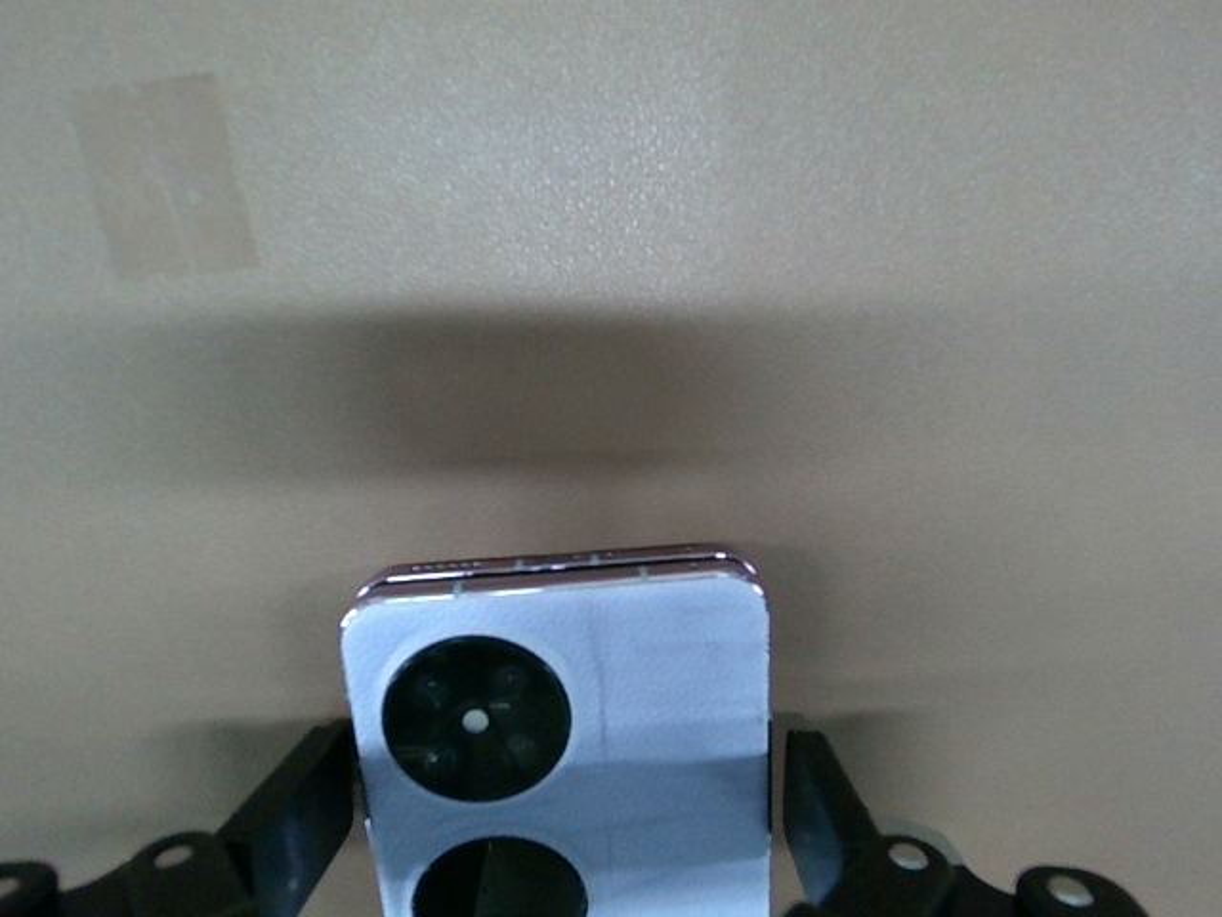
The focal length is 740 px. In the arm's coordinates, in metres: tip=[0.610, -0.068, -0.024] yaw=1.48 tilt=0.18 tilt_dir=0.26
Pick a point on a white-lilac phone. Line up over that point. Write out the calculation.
White-lilac phone: pixel (566, 738)
Where the gripper would land: (570, 746)
Gap right in the picture: about 0.000 m
Gap up in the picture: about 0.022 m
Picture right, in the arm's axes = (cos(yaw), sin(yaw)) = (cos(1.48), sin(1.48)) = (0.091, 0.996)
Picture up, in the arm's axes = (-sin(yaw), cos(yaw)) = (-0.996, 0.091)
Move = gap right * picture right + gap up * picture up = 0.000 * (0.091, 0.996) + 0.022 * (-0.996, 0.091) = (-0.022, 0.002) m
Goal = tip + move = (0.610, -0.068) + (-0.022, 0.002) = (0.588, -0.066) m
Length of the move = sqrt((-0.022)^2 + 0.002^2) = 0.022 m
Lined up to begin with (within 0.02 m)? 0.022 >= 0.02, so no
